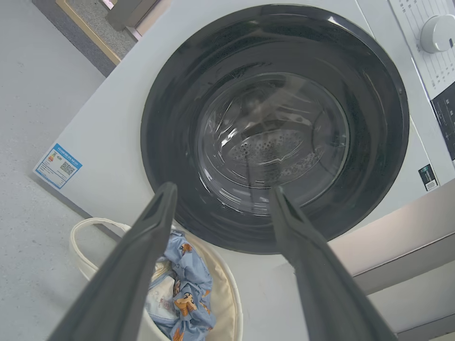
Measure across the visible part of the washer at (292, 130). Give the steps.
Real size: about 60.1 cm
Endpoints: (161, 16), (388, 213)
Size in the image = sqrt((388 - 161)^2 + (213 - 16)^2) = 301 px
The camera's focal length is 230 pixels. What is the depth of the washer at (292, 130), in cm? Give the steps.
Depth = focal length * real size / size in the image = 230 * 60.1 / 301 = 45.9 cm
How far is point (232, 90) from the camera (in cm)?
42.6
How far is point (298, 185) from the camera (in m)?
0.52
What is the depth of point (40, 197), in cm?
52.7
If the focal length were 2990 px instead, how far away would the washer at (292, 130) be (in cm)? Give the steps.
Depth = focal length * real size / size in the image = 2990 * 60.1 / 301 = 597.0 cm
